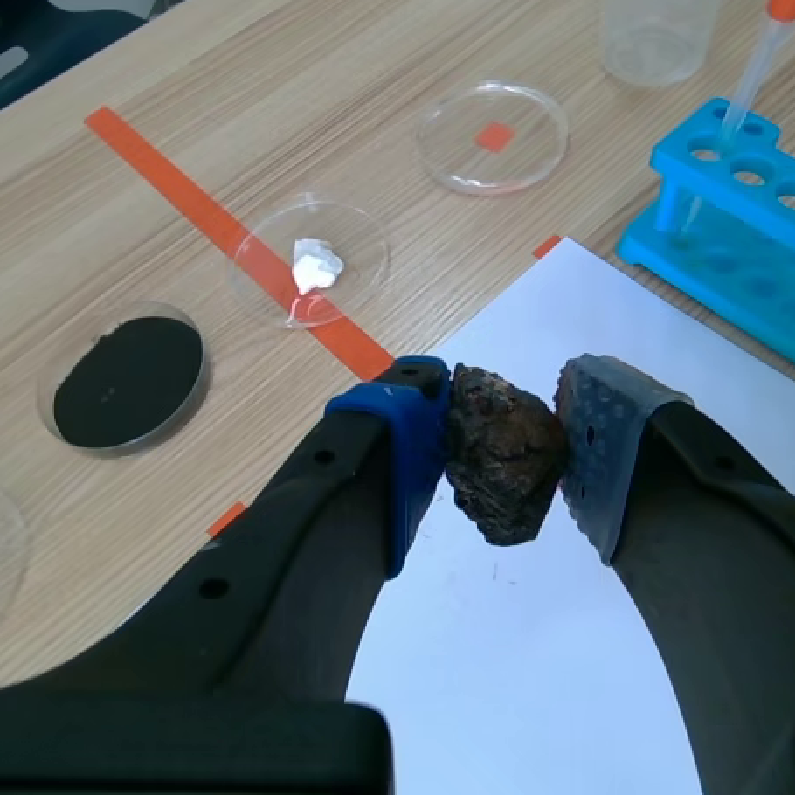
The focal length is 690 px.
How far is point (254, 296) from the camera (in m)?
0.38
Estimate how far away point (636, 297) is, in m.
0.35
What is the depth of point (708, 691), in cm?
9.9
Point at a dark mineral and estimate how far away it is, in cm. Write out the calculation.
Position in the image: (509, 449)
Opposite edges: (501, 544), (511, 386)
Apparent size = √((511 − 501)² + (544 − 386)²) = 158 px
Real size ≈ 3.5 cm
Distance = focal length × real size ÷ apparent size = 690 × 3.5 ÷ 158 = 15.3 cm
